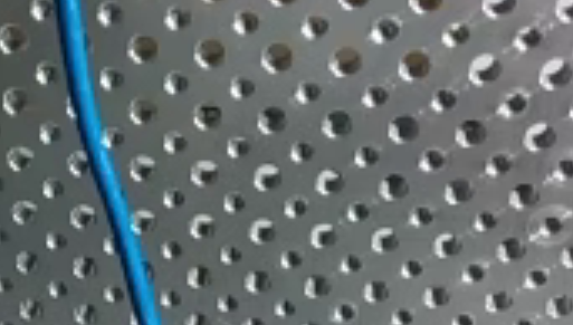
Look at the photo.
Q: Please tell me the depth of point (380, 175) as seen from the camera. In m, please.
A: About 0.319 m
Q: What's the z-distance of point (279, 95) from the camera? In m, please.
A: About 0.307 m
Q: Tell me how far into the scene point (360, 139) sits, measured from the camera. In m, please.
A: About 0.313 m
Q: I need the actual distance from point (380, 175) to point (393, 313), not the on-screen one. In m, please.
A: About 0.052 m
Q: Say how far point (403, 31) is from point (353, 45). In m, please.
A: About 0.014 m
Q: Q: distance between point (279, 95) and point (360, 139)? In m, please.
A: About 0.028 m
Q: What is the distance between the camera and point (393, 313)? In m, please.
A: About 0.342 m
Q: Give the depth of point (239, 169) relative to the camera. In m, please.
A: About 0.319 m
